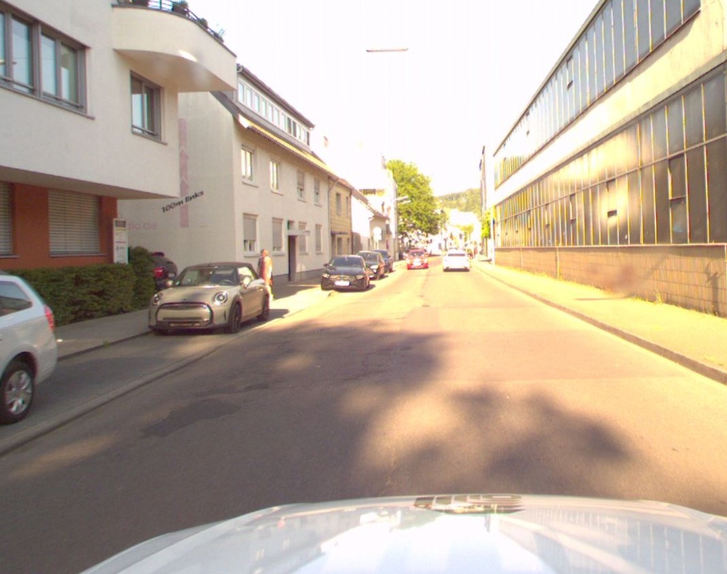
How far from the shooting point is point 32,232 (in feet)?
52.1

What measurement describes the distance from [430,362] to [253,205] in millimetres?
18936

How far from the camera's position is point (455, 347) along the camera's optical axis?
1022 centimetres

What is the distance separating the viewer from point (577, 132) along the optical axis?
22.0 meters

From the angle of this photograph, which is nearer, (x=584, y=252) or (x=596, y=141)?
(x=596, y=141)

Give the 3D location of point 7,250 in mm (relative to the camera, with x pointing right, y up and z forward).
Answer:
(-7373, 809, 15245)

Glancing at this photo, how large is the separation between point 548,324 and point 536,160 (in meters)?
19.4

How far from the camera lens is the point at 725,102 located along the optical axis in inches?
421

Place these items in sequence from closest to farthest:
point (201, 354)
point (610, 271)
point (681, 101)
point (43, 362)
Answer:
1. point (43, 362)
2. point (201, 354)
3. point (681, 101)
4. point (610, 271)

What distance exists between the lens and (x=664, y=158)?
13.8 m

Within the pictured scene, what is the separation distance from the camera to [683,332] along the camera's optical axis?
10.2m

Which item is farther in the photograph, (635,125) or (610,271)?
(610,271)

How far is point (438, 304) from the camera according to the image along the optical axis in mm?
18979

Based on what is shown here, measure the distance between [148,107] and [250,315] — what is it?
23.2 ft

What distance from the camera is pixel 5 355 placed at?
6920mm

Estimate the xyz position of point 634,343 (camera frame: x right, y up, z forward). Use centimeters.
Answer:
(440, -91, 1020)

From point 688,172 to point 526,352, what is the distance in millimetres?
6301

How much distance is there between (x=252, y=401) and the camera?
749 cm

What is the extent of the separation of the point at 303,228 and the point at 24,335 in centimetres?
2846

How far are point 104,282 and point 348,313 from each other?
19.5 feet

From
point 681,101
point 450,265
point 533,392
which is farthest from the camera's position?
point 450,265

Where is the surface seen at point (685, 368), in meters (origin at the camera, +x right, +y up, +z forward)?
(4.13, -1.04, 7.99)
